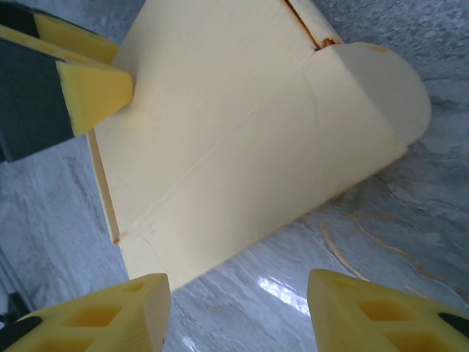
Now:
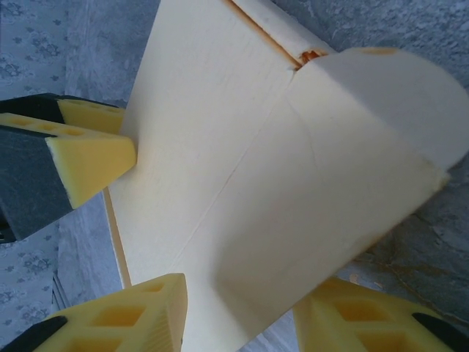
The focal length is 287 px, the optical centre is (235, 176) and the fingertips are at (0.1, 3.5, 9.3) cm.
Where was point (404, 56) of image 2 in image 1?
[393, 55]
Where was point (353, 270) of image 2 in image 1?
[324, 219]
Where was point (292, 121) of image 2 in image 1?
[304, 90]
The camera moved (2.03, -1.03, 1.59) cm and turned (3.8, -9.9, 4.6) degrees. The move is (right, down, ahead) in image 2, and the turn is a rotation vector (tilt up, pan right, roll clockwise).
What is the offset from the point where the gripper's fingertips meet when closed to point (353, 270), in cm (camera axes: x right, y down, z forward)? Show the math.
In image 1: (324, 219)
Lens distortion: small
Corrected for the turn = (324, 219) rotated by (-3.8, 9.9, -4.6) degrees = (388, 233)
Disparity in y = 233 - 270 = -37 px
Pixels from centre = 233 - 176 = 57 px
Depth = (focal length × move down - pixels from centre × move ahead) / disparity = (287 × (-1.03) - 57 × 1.59) / (-37) = (-295.61 - 90.63) / (-37) = -386.24 / (-37) = 10.4 cm
Right of the camera = (x - centre x) × depth / focal length = (353 - 235) × 10.4 / 287 = 4.3 cm
Down from the camera = (y - centre y) × depth / focal length = (270 - 176) × 10.4 / 287 = 3.4 cm
Offset = (right, down, depth) - fingertips = (4.3, 3.4, 10.4) - (0.1, 3.5, 9.3) = (4.2, -0.1, 1.1) cm
Between the fingers? maybe
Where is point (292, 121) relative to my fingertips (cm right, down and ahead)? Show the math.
In image 1: (304, 90)
Lens distortion: small
Corrected for the turn = (304, 90) rotated by (-3.8, 9.9, -4.6) degrees = (351, 99)
Disparity in x = 351 - 292 = 59 px
Pixels from centre = 351 - 235 = 116 px
Depth = (focal length × move right - pixels from centre × move ahead) / disparity = (287 × 2.03 - 116 × 1.59) / 59 = (582.61 - 184.44) / 59 = 398.17 / 59 = 6.7 cm
Right of the camera = (x - centre x) × depth / focal length = (292 - 235) × 6.7 / 287 = 1.3 cm
Down from the camera = (y - centre y) × depth / focal length = (121 - 176) × 6.7 / 287 = -1.3 cm
Offset = (right, down, depth) - fingertips = (1.3, -1.3, 6.7) - (0.1, 3.5, 9.3) = (1.2, -4.8, -2.6) cm
Between the fingers? no
